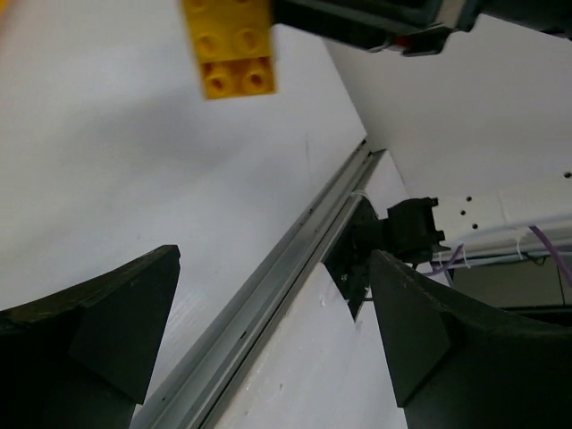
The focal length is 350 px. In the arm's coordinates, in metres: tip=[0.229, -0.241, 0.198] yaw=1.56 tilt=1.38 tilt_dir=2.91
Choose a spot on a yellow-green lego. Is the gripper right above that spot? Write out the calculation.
Yellow-green lego: at (229, 30)
Going straight down, the gripper lands at: (91, 302)
Gap right in the image ≈ -0.049 m (as if seen from straight overhead; perspective puts the point's pixel right of the landing spot)
Gap up in the image ≈ 0.072 m
Image right, in the arm's axes = (cos(yaw), sin(yaw)) = (cos(1.56), sin(1.56)) = (0.011, 1.000)
Image up, in the arm's axes = (-sin(yaw), cos(yaw)) = (-1.000, 0.011)
Move = gap right × image right + gap up × image up = -0.049 × (0.011, 1.000) + 0.072 × (-1.000, 0.011) = (-0.073, -0.048) m
New position = tip + move = (0.229, -0.241) + (-0.073, -0.048) = (0.156, -0.289) m
Distance to move = √((-0.073)² + (-0.048)²) = 0.087 m
Lined up (within 0.02 m)? 0.087 ≥ 0.02, so no
